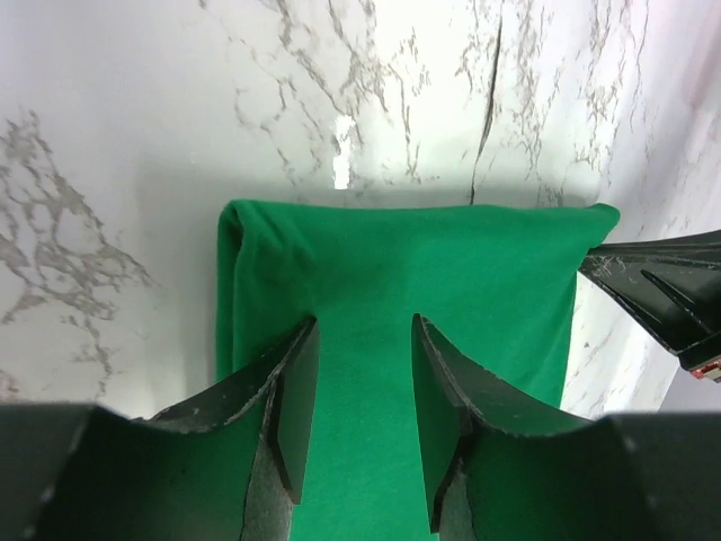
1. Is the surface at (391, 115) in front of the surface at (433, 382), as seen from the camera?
no
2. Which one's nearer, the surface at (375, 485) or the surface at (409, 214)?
the surface at (409, 214)
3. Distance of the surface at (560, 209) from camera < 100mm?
no
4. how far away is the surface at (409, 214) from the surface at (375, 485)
approximately 132mm
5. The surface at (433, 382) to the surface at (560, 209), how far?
approximately 165mm
